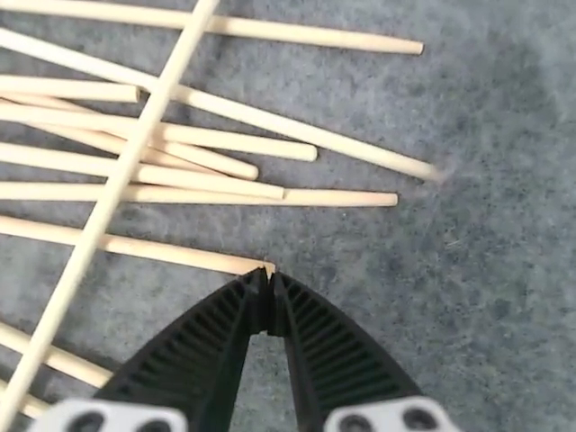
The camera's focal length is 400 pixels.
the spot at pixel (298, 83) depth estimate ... 14.5 cm
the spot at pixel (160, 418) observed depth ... 7.2 cm
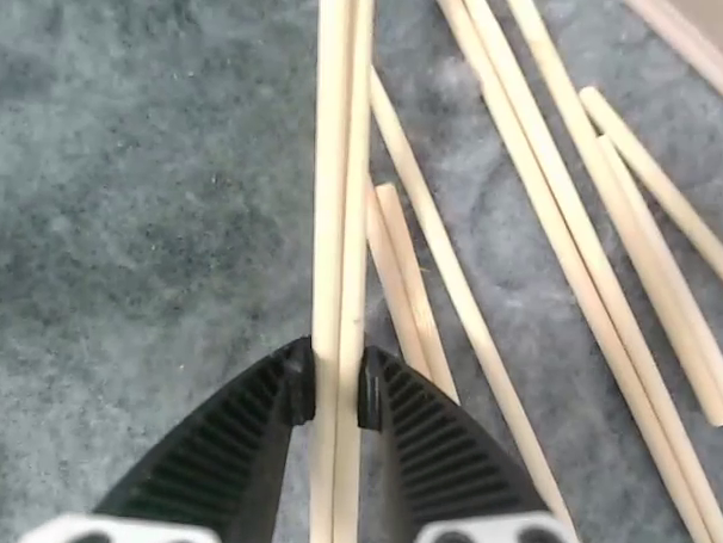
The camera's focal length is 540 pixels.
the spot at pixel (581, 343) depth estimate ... 15.4 cm
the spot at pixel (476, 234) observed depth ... 15.2 cm
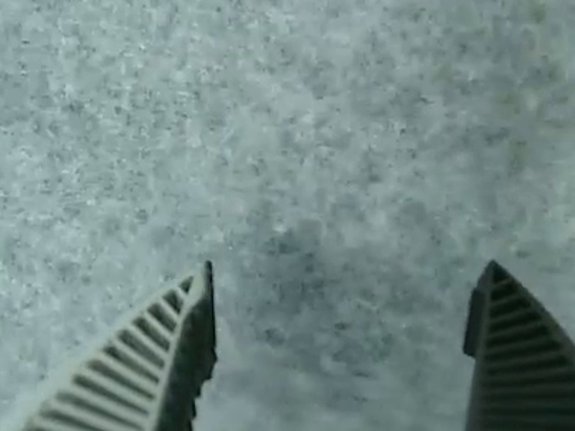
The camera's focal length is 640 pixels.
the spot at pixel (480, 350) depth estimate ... 10.2 cm
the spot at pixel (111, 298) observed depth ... 14.7 cm
